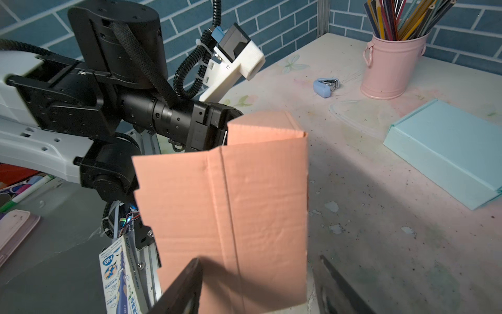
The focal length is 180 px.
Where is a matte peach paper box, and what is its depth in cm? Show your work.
Location: (222, 201)
Edge pixels: (142, 219), (307, 210)
Size in the image = √((307 - 142)² + (219 - 210)²) = 165 px
Physical size ≈ 8.1 cm
Depth = focal length × physical size / size in the image = 180 × 8.1 / 165 = 8.8 cm
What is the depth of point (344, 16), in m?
0.63
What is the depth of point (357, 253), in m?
0.25
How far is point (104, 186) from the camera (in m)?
0.28
